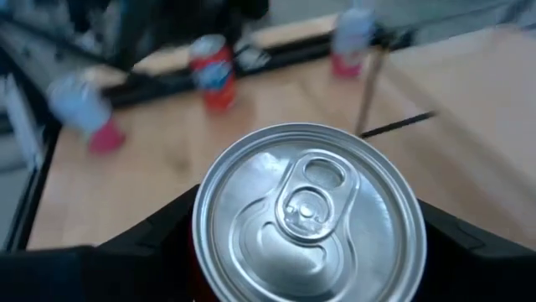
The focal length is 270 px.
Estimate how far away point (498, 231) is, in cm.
33.6
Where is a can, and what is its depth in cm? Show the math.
Location: (310, 233)
Edge pixels: (193, 212), (420, 212)
Size in pixels = 420 - 193 = 227 px
Actual size ≈ 5.4 cm
Distance = focal length × actual size / size in pixels = 270 × 5.4 / 227 = 6.4 cm
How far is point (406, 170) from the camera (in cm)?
40.6
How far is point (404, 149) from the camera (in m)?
0.432
